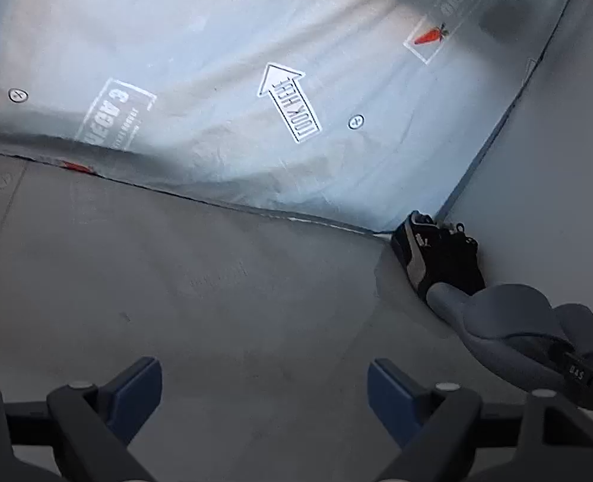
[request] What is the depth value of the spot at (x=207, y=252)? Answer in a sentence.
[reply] The distance from the camera to the spot at (x=207, y=252) is 54.6 centimetres.
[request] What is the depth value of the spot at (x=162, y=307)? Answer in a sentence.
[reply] The distance from the camera to the spot at (x=162, y=307) is 42.9 centimetres.
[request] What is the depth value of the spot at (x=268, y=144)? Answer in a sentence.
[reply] The distance from the camera to the spot at (x=268, y=144) is 68.3 centimetres.
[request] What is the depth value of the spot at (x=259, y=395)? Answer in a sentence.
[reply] The distance from the camera to the spot at (x=259, y=395) is 39.3 centimetres.
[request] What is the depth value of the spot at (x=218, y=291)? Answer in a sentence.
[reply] The distance from the camera to the spot at (x=218, y=291) is 49.2 centimetres.
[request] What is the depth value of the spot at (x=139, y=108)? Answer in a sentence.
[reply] The distance from the camera to the spot at (x=139, y=108) is 59.8 centimetres.
